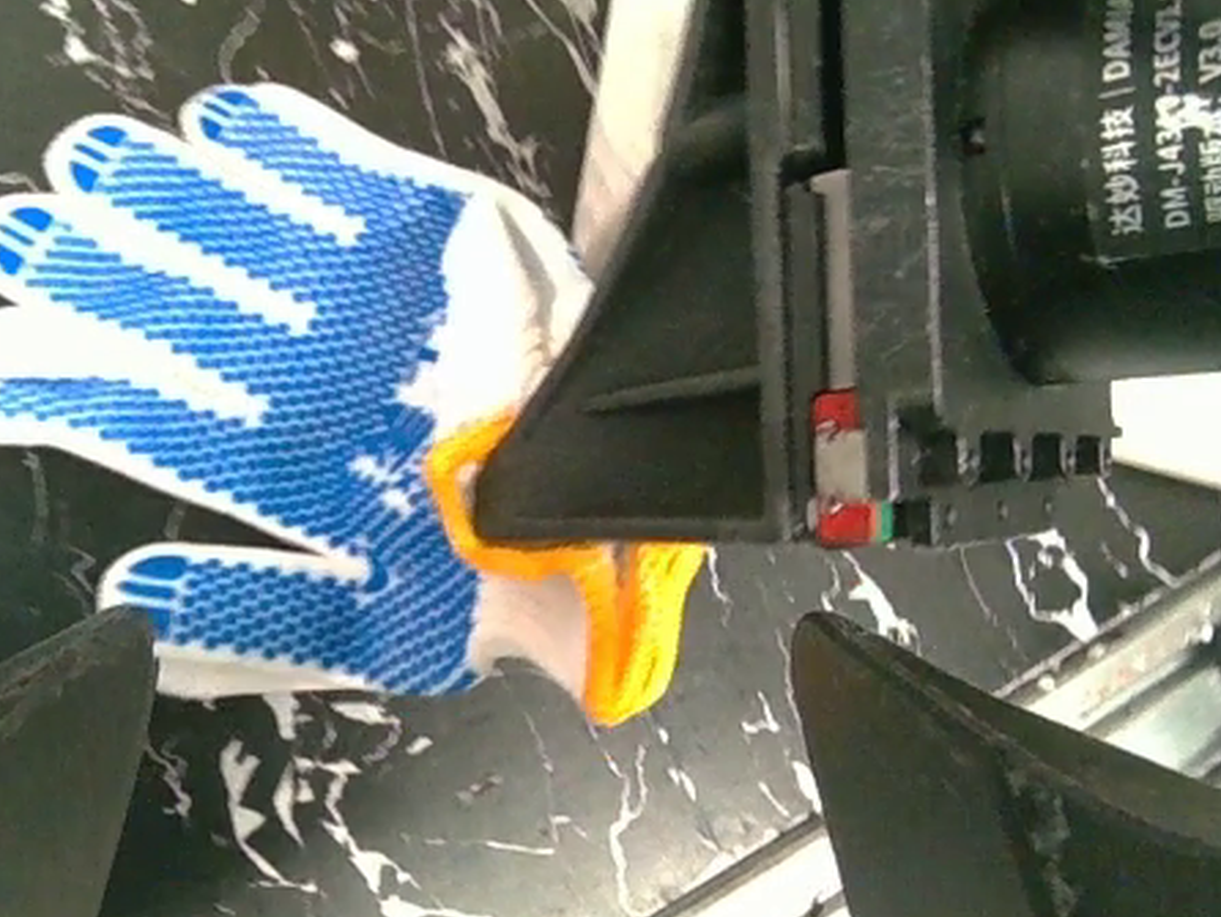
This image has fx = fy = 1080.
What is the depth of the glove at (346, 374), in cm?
29.6
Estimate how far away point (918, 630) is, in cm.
31.0
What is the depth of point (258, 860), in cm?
25.6
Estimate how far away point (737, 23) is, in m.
0.154
